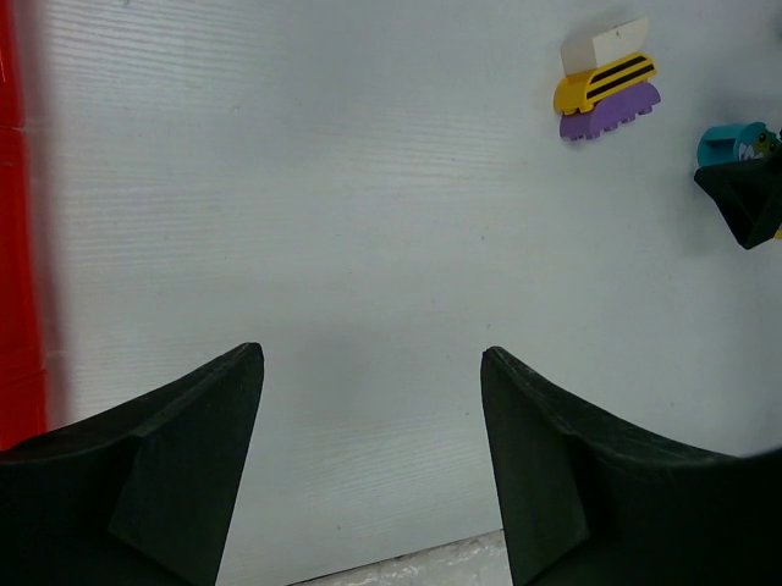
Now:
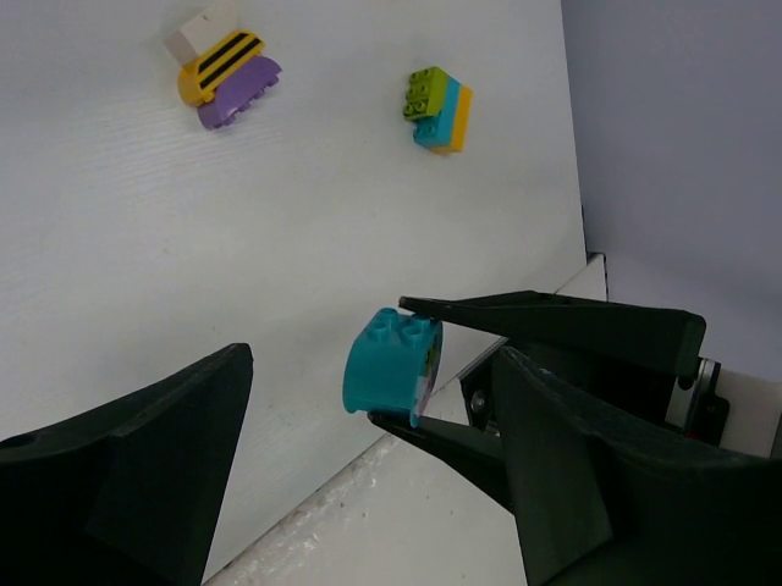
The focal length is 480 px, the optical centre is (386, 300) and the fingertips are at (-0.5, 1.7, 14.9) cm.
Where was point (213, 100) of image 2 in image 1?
[589, 112]
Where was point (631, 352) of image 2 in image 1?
out of view
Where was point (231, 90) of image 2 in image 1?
[609, 108]
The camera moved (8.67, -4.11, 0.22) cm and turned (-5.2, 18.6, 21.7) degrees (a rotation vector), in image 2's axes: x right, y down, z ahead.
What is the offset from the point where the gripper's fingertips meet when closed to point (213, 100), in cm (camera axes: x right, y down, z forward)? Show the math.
In image 1: (589, 112)
Lens distortion: small
With the camera's turn undone = (589, 112) rotated by (5.2, -18.6, -21.7) degrees = (342, 39)
Parallax in x = 342 - 213 = 129 px
Pixels from centre = 342 - 386 = -44 px
Depth = (focal length × move right - pixels from centre × move ahead) / parallax = (480 × 8.67 - (-44) × 0.22) / 129 = (4161.6 - (-9.68)) / 129 = 4171.28 / 129 = 32.3 cm
Right of the camera ≈ -11.8 cm
Down from the camera ≈ -13.6 cm
From the fingertips = (right, down, depth) - fingertips = (-11.8, -13.6, 32.3) - (-0.5, 1.7, 14.9) = (-11.3, -15.3, 17.4) cm
Between the fingers? no
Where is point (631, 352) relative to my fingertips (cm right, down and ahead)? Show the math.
In image 1: out of view, so can't triangulate
Depth by eye ≈ 17.4 cm
Right of the camera = (x - centre x) × depth / focal length = (631 - 386) × 17.4 / 480 = 8.9 cm
Down from the camera = (y - centre y) × depth / focal length = (352 - 300) × 17.4 / 480 = 1.9 cm
From the fingertips = (right, down, depth) - fingertips = (8.9, 1.9, 17.4) - (-0.5, 1.7, 14.9) = (9.4, 0.2, 2.5) cm
Between the fingers? no
